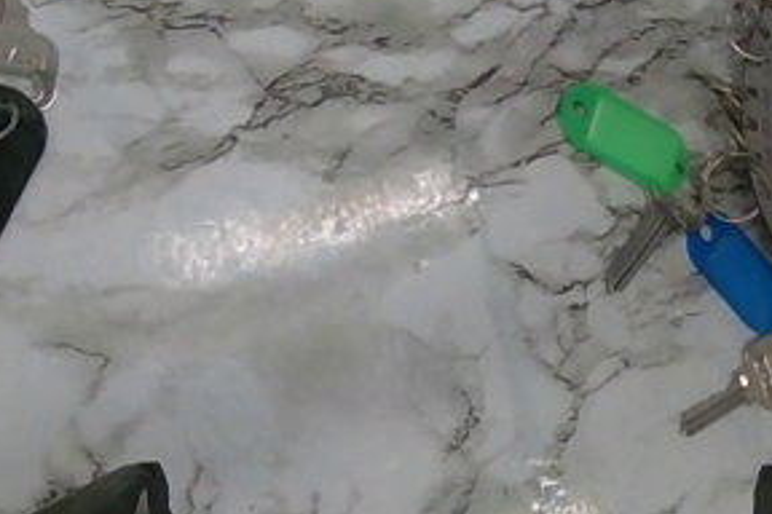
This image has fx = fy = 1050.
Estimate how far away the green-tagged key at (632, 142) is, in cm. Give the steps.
Physical span ≈ 4.9 cm
Endpoints: (560, 100), (688, 174)
Apparent span = √((688 − 560)² + (174 − 100)²) = 148 px
Distance = focal length × physical span ÷ apparent span = 1050 × 4.9 ÷ 148 = 34.8 cm
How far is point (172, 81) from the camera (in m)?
0.270
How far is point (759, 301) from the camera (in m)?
0.351
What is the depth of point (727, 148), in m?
0.353
